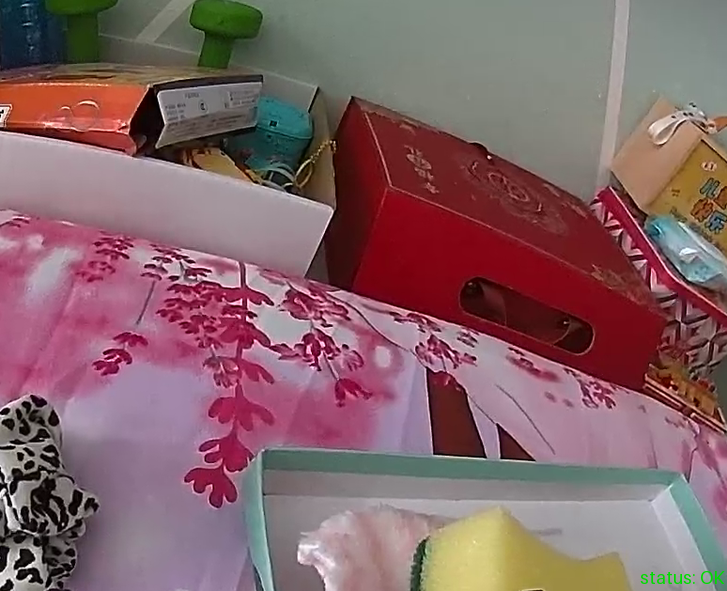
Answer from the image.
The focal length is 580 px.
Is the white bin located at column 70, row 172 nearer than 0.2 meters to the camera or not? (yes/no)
No
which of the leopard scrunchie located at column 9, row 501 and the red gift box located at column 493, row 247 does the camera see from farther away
the red gift box
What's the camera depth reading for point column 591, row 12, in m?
Approximately 0.593 meters.
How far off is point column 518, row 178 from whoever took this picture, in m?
Roughly 0.643 meters.
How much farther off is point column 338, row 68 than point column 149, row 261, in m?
Just about 0.300 meters.
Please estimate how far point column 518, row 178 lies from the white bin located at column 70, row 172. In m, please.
I'd say 0.478 meters.
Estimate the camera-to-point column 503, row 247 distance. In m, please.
Looks like 0.471 meters.
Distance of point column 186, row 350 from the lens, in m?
Its depth is about 0.275 meters.
